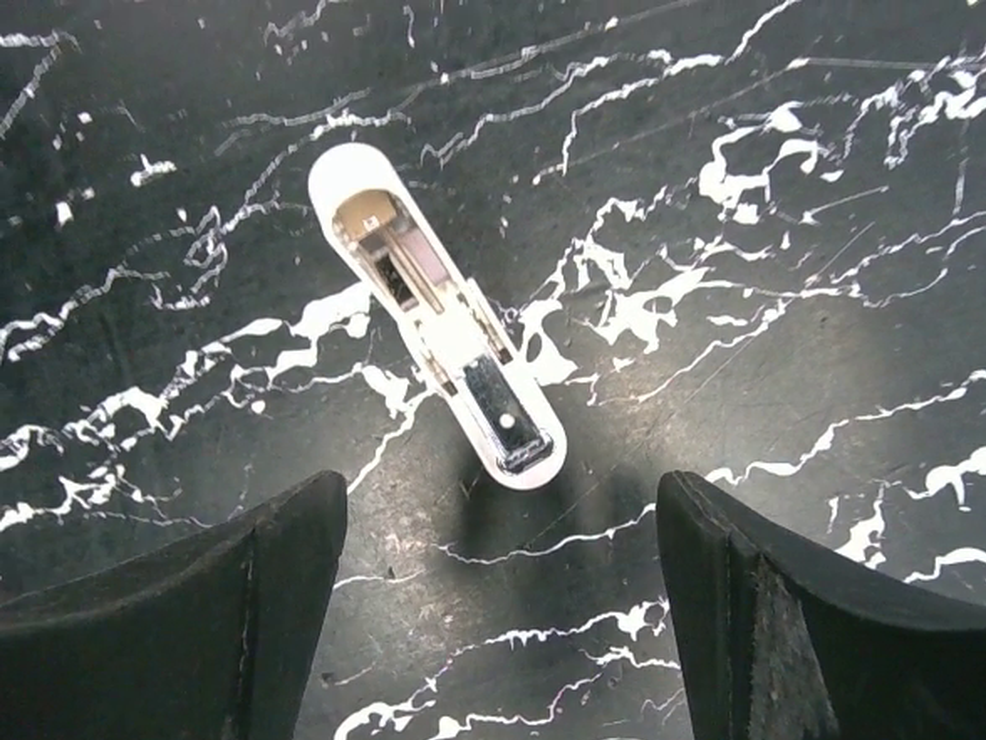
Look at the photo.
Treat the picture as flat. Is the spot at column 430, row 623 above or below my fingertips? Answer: In the picture, the spot at column 430, row 623 is below the fingertips.
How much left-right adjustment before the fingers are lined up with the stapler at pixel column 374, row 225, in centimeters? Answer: Probably 3.0 cm left.
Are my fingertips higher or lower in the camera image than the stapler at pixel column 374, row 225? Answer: In the camera image, the fingertips appear lower than the stapler at pixel column 374, row 225.
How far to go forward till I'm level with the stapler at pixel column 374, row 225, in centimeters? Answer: 5.2 cm in the pointing direction.
